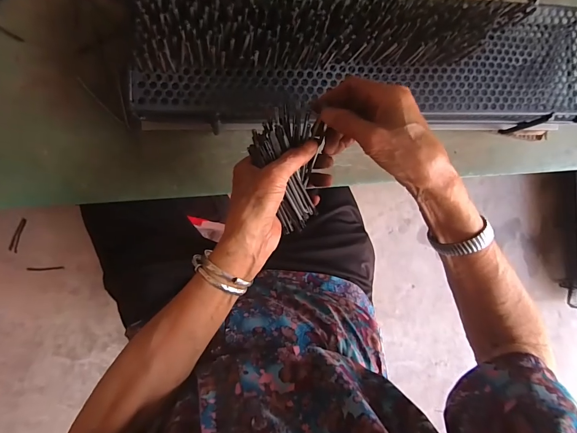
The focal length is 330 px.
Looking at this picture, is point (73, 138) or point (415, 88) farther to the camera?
point (415, 88)

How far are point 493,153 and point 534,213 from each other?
99.5 cm

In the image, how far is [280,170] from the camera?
306 mm

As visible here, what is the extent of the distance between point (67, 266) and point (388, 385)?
38.45 inches

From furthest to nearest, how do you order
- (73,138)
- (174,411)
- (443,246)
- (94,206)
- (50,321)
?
(50,321), (94,206), (73,138), (443,246), (174,411)

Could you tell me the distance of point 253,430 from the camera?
25.6 cm

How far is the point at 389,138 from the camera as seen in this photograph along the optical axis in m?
0.290

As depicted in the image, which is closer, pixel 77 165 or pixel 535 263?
pixel 77 165

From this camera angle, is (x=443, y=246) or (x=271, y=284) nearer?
(x=443, y=246)

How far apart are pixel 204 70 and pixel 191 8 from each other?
0.062 meters

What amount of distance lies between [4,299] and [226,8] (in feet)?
3.478

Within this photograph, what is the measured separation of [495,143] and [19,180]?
688mm

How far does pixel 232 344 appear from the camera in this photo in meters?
0.374

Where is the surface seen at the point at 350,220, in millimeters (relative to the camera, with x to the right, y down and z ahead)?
(107, 6, 577)

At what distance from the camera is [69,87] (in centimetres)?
40.0

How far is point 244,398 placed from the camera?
0.291 metres

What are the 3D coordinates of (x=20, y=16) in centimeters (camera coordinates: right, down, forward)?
(-33.7, -25.2, 38.3)

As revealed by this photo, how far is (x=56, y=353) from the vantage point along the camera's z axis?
3.209 ft

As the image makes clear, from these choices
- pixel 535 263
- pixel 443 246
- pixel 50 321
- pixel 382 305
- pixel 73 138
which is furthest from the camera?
pixel 535 263

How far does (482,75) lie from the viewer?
511 mm

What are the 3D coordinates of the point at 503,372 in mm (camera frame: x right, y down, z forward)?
(196, 142, 316)

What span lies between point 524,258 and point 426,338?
49.9 centimetres

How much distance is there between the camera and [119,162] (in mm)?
419
